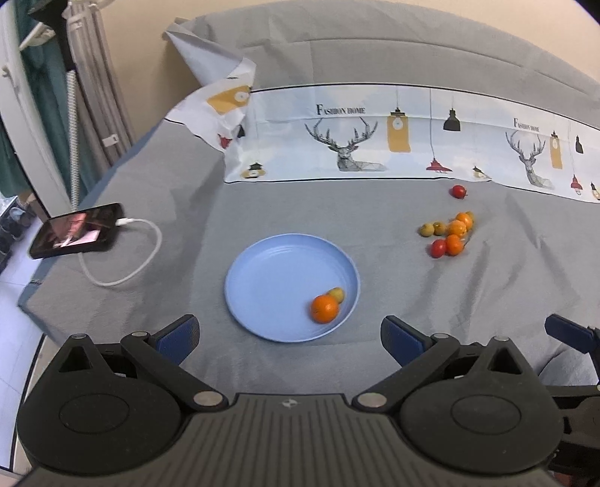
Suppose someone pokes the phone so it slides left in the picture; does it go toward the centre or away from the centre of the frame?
away from the centre
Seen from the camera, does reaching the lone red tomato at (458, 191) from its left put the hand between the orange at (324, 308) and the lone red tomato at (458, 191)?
yes
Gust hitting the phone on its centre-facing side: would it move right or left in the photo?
left
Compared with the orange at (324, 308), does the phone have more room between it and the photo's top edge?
no
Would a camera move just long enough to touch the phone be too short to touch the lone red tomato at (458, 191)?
yes
